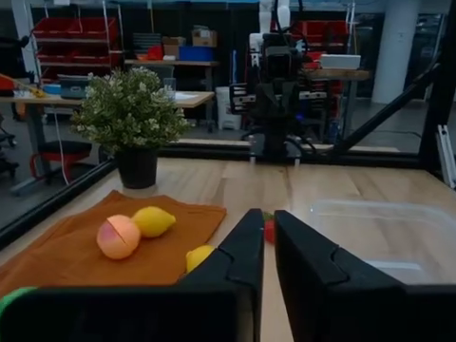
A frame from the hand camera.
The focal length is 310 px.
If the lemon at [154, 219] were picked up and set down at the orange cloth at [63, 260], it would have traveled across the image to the left.
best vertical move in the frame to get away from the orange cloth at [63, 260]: up
